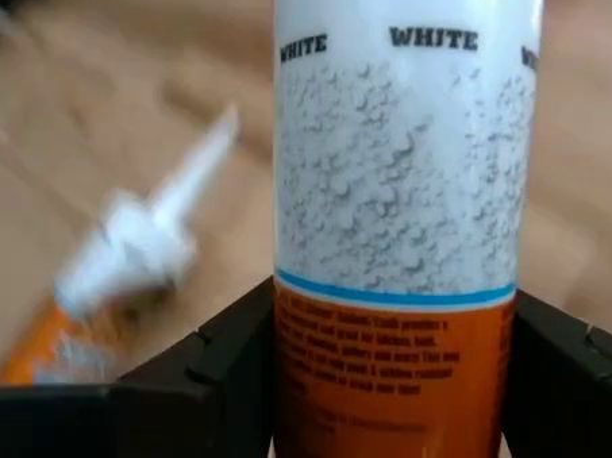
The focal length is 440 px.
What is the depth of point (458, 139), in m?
0.07
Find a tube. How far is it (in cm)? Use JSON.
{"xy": [408, 45], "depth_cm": 6.4}
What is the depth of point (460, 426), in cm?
7.1
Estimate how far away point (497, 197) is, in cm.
7.0
